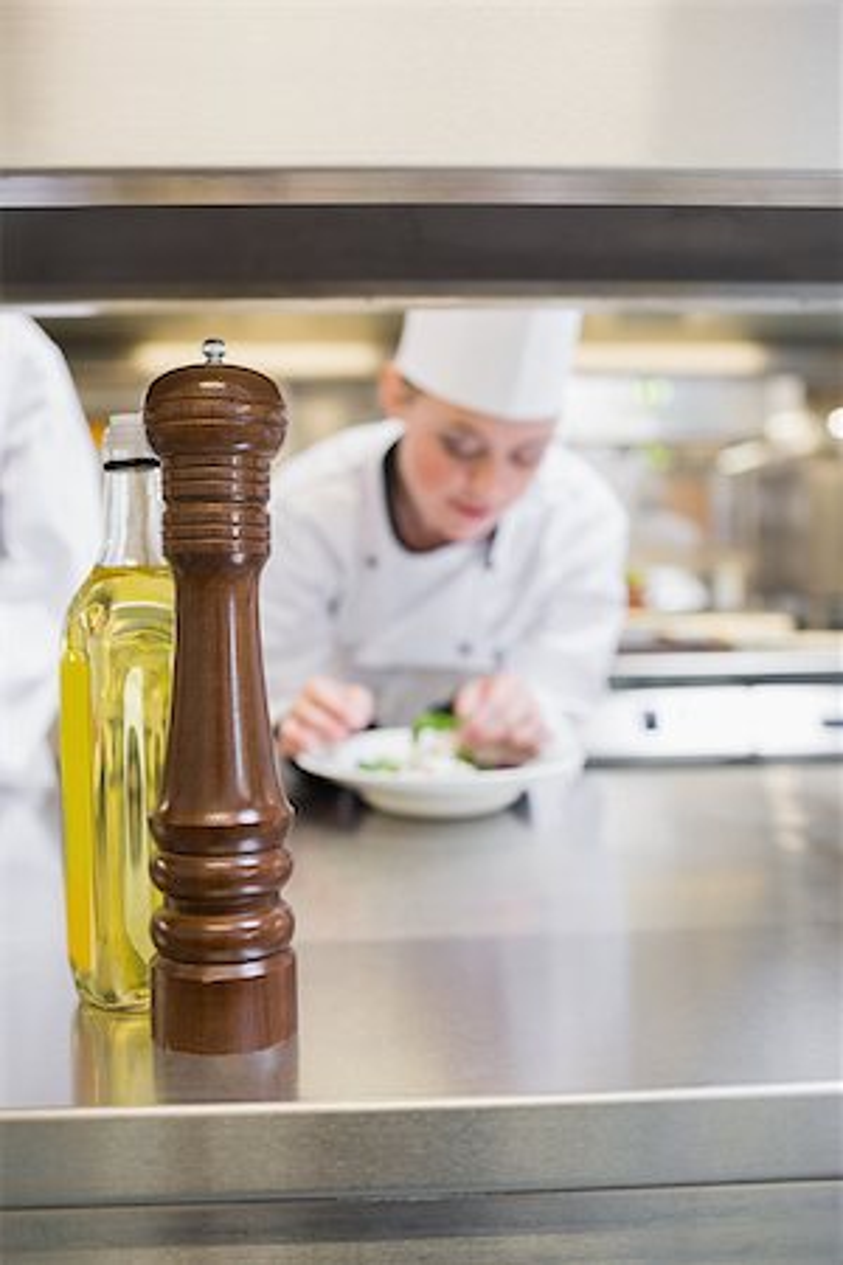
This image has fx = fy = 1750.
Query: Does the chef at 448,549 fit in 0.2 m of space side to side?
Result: No.
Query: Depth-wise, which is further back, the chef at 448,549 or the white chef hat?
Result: The chef, I'd say.
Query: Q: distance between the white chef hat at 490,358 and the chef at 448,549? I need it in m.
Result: Just about 0.36 m.
